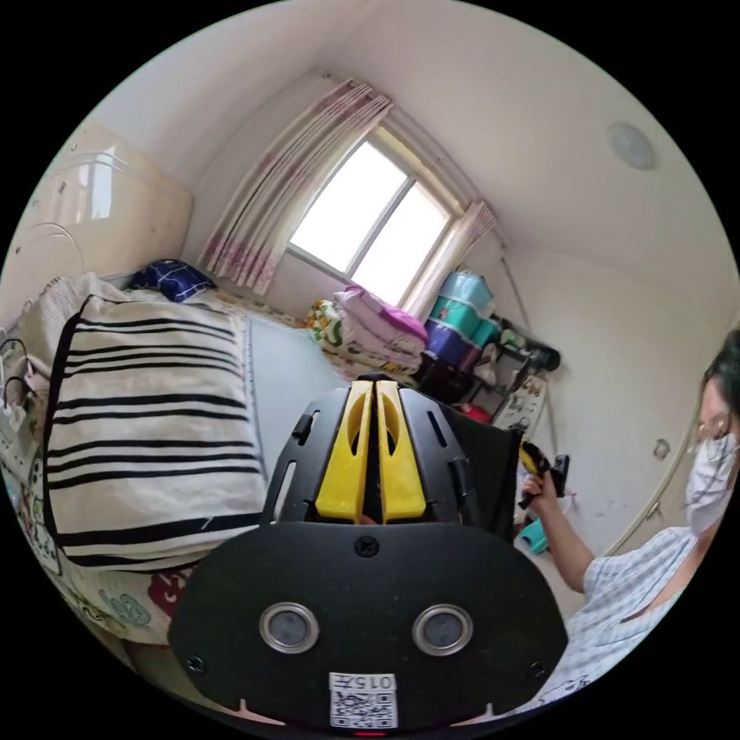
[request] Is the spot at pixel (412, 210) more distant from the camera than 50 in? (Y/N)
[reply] Y
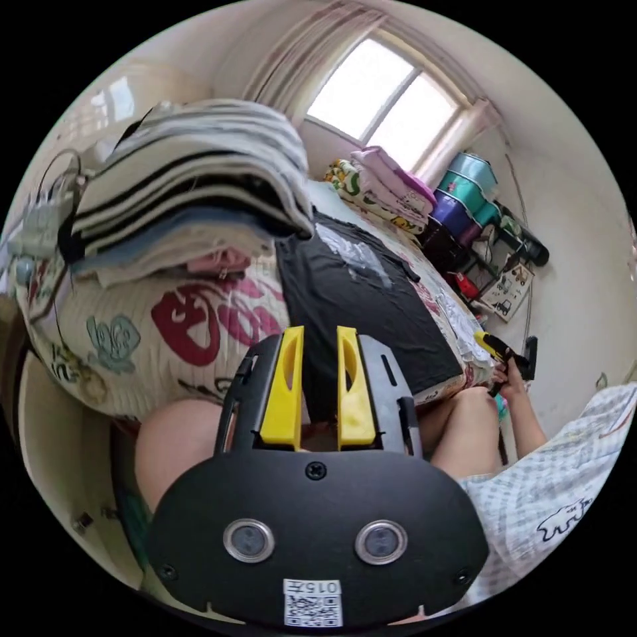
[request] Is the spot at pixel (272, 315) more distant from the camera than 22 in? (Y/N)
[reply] N
